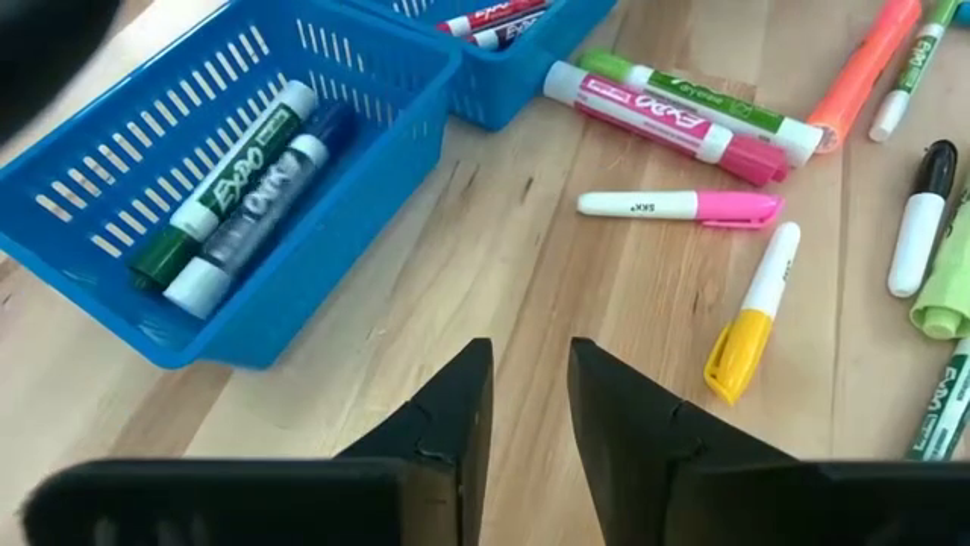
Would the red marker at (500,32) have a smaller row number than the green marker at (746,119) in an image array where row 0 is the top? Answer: Yes
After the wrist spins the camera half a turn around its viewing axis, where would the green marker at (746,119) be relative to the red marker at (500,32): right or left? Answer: Left
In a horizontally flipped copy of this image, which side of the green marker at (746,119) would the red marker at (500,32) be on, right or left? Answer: Right
